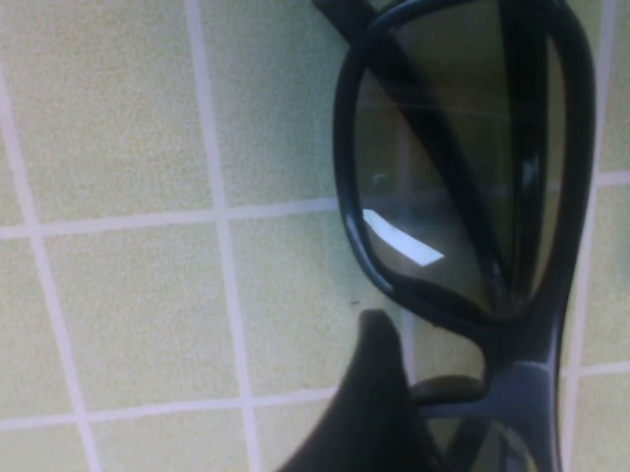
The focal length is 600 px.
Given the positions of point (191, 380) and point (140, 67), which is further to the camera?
point (191, 380)

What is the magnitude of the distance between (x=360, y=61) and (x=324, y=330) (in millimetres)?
62

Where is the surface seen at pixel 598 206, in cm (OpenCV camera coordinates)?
(6.3, -0.9, 13.4)

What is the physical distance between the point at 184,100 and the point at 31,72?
30 millimetres

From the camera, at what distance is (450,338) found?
144 millimetres

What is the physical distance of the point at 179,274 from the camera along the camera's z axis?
0.14m

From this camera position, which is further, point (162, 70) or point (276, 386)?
point (276, 386)

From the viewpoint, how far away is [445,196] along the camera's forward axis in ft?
0.43

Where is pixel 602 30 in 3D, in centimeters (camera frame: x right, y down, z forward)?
(5.8, -4.4, 12.0)

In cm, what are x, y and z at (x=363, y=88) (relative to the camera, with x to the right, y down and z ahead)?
(1.0, -3.3, 12.2)

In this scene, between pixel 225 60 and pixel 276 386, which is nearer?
pixel 225 60

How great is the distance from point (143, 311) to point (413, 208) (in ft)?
0.22

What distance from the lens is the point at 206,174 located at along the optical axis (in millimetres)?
128

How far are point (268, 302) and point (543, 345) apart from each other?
6.5cm

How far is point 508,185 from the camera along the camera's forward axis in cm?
13.0

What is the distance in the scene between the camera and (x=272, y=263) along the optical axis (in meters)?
0.14

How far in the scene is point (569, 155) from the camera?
0.419ft

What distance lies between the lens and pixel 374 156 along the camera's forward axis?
5.03 inches

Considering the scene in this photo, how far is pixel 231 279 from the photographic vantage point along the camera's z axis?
13.7cm

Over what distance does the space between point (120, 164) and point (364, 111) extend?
5.3 centimetres

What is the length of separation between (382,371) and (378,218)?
4.6 centimetres
